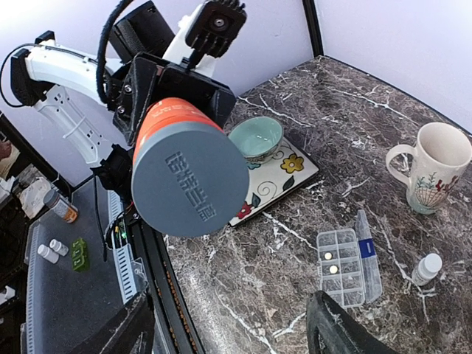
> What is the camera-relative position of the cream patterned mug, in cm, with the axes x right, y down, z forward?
(34.2, -3.9, 30.6)
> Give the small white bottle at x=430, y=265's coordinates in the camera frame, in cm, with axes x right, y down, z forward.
(27.0, 11.9, 25.1)
